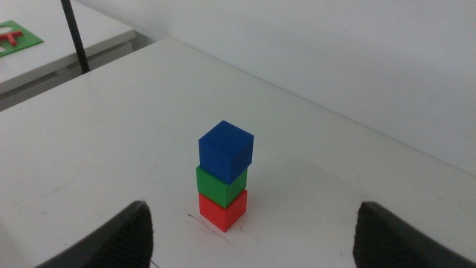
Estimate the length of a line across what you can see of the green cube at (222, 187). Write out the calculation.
Real size ≈ 6.3 cm
Edges: (198, 186), (243, 189)
Size in the image = √((243 − 198)² + (189 − 186)²) = 45 px
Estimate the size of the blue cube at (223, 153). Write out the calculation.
Real size ≈ 6.9 cm
Edges: (211, 174), (239, 128)
Size in the image = √((239 − 211)² + (174 − 128)²) = 54 px
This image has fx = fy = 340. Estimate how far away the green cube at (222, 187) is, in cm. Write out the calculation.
Distance from the camera = focal length × real size / size in the image = 340 × 6.3 / 45 = 47.6 cm
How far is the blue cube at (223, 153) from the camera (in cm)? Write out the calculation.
Distance from the camera = focal length × real size / size in the image = 340 × 6.9 / 54 = 43.4 cm
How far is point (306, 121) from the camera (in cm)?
67.6
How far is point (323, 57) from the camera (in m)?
0.648
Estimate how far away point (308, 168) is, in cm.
58.6
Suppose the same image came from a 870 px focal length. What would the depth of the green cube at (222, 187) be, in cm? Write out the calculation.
Distance from the camera = focal length × real size / size in the image = 870 × 6.3 / 45 = 121.8 cm
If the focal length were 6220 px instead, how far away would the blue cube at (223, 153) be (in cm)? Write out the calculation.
Distance from the camera = focal length × real size / size in the image = 6220 × 6.9 / 54 = 794.8 cm
